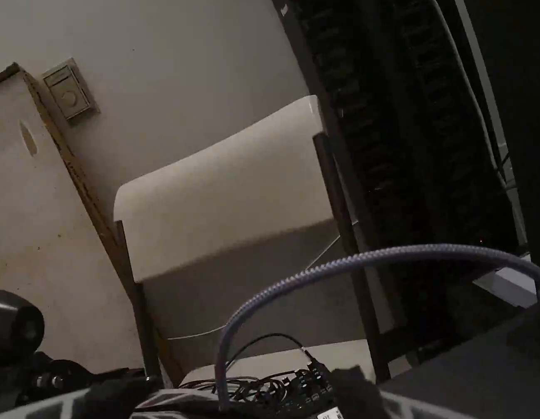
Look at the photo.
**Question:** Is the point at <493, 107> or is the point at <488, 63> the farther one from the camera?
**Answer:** I'd go with the point at <493, 107>.

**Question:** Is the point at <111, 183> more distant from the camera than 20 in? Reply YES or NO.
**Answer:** YES

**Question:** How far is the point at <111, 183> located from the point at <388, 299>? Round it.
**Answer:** They're about 31 in apart.

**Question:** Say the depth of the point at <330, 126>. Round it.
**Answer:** Roughly 39 in.

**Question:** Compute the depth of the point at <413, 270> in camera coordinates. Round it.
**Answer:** 41 in, roughly.

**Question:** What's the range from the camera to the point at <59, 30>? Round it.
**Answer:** It's 37 in away.

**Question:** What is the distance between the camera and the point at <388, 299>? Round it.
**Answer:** I'd estimate 43 in.

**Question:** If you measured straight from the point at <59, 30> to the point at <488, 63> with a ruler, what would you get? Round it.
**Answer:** Just about 37 in.

